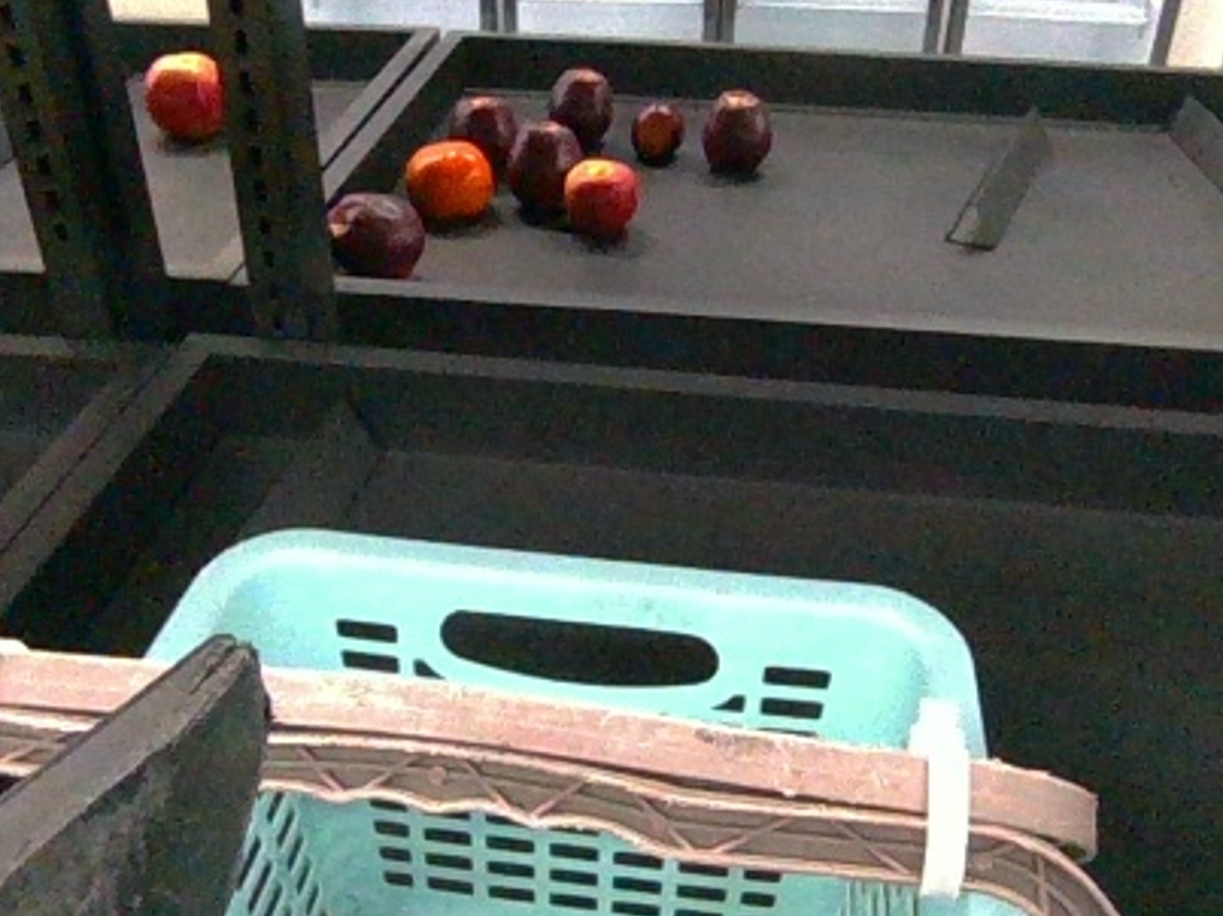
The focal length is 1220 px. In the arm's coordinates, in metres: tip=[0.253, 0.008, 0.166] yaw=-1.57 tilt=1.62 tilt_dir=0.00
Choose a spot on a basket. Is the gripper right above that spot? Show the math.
Basket: at (575, 589)
Where the gripper would land: below the image
Gap right in the image ≈ -0.024 m
Gap up in the image ≈ 0.304 m
Image right, in the arm's axes = (cos(yaw), sin(yaw)) = (cos(-1.57), sin(-1.57)) = (0.001, -1.000)
Image up, in the arm's axes = (-sin(yaw), cos(yaw)) = (1.000, 0.001)
Move = gap right × image right + gap up × image up = -0.024 × (0.001, -1.000) + 0.304 × (1.000, 0.001) = (0.304, 0.024) m
New position = tip + move = (0.253, 0.008) + (0.304, 0.024) = (0.557, 0.032) m
Length of the move = √(0.304² + 0.024²) = 0.305 m
Lined up (within 0.02 m)? 0.305 ≥ 0.02, so no
